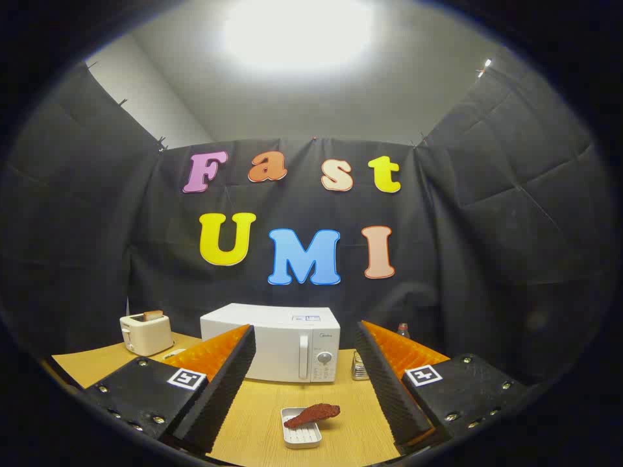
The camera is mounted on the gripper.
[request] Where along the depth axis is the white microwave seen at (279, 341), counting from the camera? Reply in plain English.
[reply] 18.9in from the camera.
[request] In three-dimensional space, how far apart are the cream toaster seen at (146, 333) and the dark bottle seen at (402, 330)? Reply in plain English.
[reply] It comes to 33.3in.
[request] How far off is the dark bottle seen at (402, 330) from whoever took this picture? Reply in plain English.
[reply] Somewhere near 21.1in.
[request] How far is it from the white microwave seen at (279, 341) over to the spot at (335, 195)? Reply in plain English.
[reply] Looks like 33.3in.
